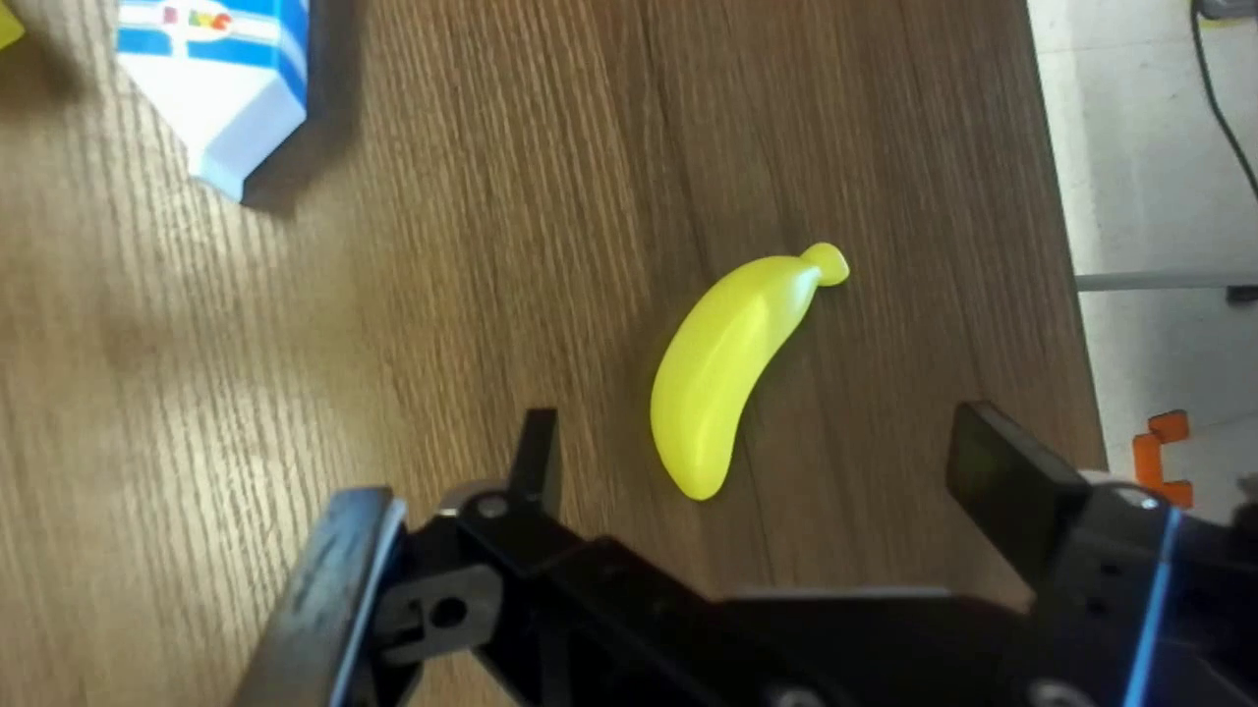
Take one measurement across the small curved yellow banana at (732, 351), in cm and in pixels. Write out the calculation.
Physical span ≈ 9.2 cm
Edge pixels: (663, 468), (790, 256)
Apparent span = √((790 - 663)² + (468 - 256)²) = 247 px
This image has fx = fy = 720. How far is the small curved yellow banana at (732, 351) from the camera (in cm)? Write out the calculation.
Depth = focal length × physical span / apparent span = 720 × 9.2 / 247 = 26.8 cm
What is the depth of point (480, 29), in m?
0.253
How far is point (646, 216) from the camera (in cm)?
27.2
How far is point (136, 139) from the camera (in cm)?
22.1
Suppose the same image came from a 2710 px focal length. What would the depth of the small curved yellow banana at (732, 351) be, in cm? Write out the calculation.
Depth = focal length × physical span / apparent span = 2710 × 9.2 / 247 = 100.9 cm
